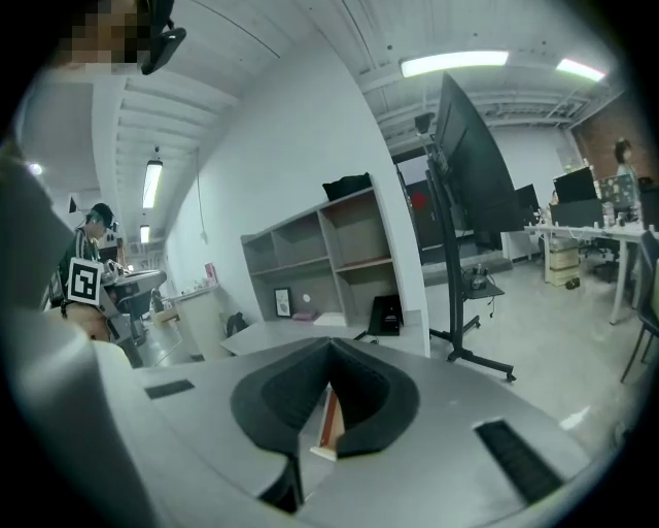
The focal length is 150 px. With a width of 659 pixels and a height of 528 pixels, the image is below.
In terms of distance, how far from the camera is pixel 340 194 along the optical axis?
65.7cm

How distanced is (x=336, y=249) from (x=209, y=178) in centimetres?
167.8

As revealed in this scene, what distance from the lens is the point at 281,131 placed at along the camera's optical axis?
82.6 centimetres

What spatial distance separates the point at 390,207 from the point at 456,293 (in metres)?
0.787

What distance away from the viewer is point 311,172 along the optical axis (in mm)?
780

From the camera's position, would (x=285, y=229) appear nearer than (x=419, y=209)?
Yes

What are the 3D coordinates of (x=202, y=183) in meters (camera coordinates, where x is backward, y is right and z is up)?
(-1.433, -1.506, 0.893)

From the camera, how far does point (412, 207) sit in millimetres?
3392

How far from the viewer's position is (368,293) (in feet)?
2.470

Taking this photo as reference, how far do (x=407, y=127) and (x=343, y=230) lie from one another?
2.865m

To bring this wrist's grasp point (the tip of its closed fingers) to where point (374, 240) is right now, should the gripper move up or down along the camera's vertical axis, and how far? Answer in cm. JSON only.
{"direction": "up", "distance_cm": 13.4}

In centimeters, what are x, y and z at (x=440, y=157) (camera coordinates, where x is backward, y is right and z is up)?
(-67.1, 62.8, 56.9)

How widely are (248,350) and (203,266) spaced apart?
156.4 centimetres

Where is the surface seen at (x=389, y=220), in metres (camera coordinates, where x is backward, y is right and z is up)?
(-0.647, 0.268, 0.167)

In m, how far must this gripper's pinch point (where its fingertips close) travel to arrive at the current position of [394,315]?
0.563

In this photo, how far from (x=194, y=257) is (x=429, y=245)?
15.076 ft

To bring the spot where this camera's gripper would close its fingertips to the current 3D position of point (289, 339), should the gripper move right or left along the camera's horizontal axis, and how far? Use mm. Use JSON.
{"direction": "left", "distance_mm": 180}

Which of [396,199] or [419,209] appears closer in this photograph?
[396,199]

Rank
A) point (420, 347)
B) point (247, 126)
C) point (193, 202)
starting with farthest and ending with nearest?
1. point (193, 202)
2. point (247, 126)
3. point (420, 347)

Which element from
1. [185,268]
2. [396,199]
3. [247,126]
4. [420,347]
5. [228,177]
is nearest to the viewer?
[420,347]

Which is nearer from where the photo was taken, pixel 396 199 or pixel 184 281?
pixel 396 199

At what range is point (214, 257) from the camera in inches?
56.62

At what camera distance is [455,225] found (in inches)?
35.08

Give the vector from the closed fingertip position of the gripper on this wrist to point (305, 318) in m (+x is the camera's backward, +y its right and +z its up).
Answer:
(-0.760, -0.132, -0.298)

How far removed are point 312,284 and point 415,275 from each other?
558 millimetres

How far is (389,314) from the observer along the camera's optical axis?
586 mm

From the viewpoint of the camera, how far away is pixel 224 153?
3.779 feet
